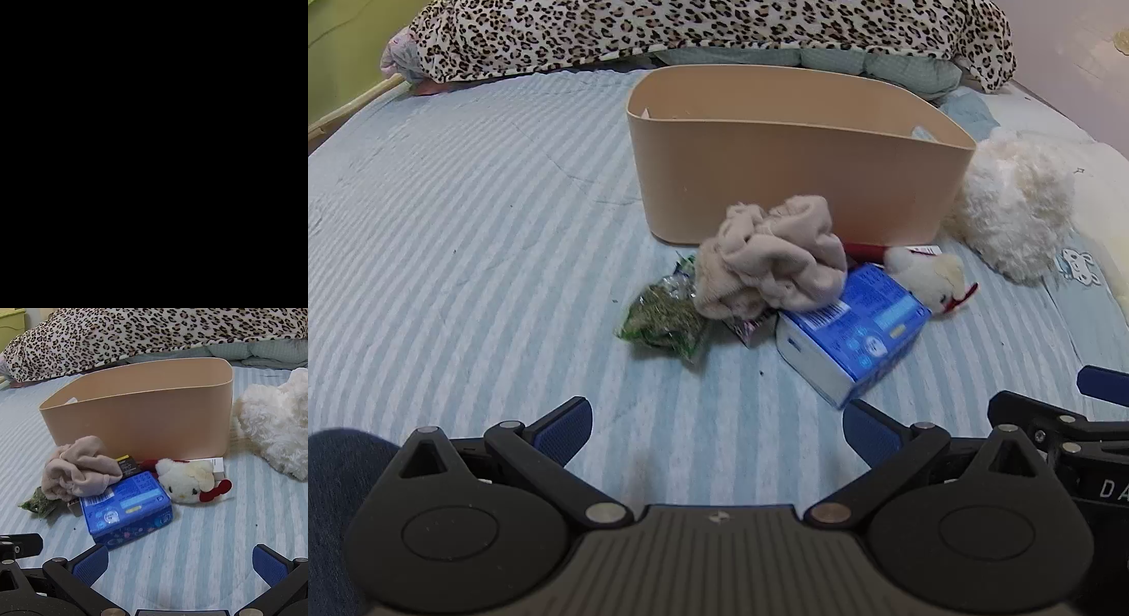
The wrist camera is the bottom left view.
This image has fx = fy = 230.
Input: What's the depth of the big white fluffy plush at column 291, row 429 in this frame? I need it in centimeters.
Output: 26.7cm.
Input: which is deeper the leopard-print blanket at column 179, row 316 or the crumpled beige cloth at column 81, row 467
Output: The leopard-print blanket.
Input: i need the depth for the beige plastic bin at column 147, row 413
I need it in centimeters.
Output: 26.9cm.
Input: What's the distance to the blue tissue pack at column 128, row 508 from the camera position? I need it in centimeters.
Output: 23.9cm.
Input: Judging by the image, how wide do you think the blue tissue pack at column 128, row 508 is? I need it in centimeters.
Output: 9.1cm.
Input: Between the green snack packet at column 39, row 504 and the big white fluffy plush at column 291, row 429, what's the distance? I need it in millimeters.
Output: 338mm.
